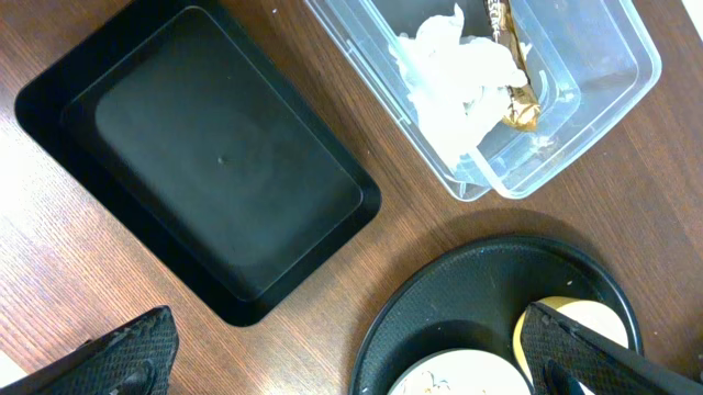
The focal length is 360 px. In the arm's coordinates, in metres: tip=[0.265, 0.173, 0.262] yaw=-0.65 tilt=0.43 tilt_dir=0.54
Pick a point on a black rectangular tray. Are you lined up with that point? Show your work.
Black rectangular tray: pixel (165, 111)
Spot straight below the gripper: (305, 216)
Gap right in the image ≈ -0.131 m
Gap up in the image ≈ 0.100 m
Image right, in the arm's axes = (cos(yaw), sin(yaw)) = (cos(-0.65), sin(-0.65)) = (0.796, -0.605)
Image up, in the arm's axes = (-sin(yaw), cos(yaw)) = (0.605, 0.796)
Move = gap right × image right + gap up × image up = -0.131 × (0.796, -0.605) + 0.100 × (0.605, 0.796) = (-0.044, 0.159) m
Goal = tip + move = (0.265, 0.173) + (-0.044, 0.159) = (0.221, 0.332) m
Distance to move = √((-0.044)² + 0.159²) = 0.165 m
Lined up (within 0.02 m)? 0.165 ≥ 0.02, so no
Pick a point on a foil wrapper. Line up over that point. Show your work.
Foil wrapper: pixel (521, 119)
Spot straight below the gripper: (305, 216)
Gap right in the image ≈ 0.220 m
Gap up in the image ≈ 0.103 m
Image right, in the arm's axes = (cos(yaw), sin(yaw)) = (cos(-0.65), sin(-0.65)) = (0.796, -0.605)
Image up, in the arm's axes = (-sin(yaw), cos(yaw)) = (0.605, 0.796)
Move = gap right × image right + gap up × image up = 0.220 × (0.796, -0.605) + 0.103 × (0.605, 0.796) = (0.237, -0.051) m
Goal = tip + move = (0.265, 0.173) + (0.237, -0.051) = (0.502, 0.122) m
Distance to move = √(0.237² + (-0.051)²) = 0.242 m
Lined up before moving (within 0.02 m)? 0.242 ≥ 0.02, so no
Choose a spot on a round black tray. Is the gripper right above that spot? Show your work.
Round black tray: pixel (455, 308)
Spot straight below the gripper: (305, 216)
Gap right in the image ≈ 0.167 m
Gap up in the image ≈ -0.106 m
Image right, in the arm's axes = (cos(yaw), sin(yaw)) = (cos(-0.65), sin(-0.65)) = (0.796, -0.605)
Image up, in the arm's axes = (-sin(yaw), cos(yaw)) = (0.605, 0.796)
Move = gap right × image right + gap up × image up = 0.167 × (0.796, -0.605) + (-0.106) × (0.605, 0.796) = (0.069, -0.185) m
Goal = tip + move = (0.265, 0.173) + (0.069, -0.185) = (0.334, -0.012) m
Distance to move = √(0.069² + (-0.185)²) = 0.197 m
Lined up (within 0.02 m)? 0.197 ≥ 0.02, so no
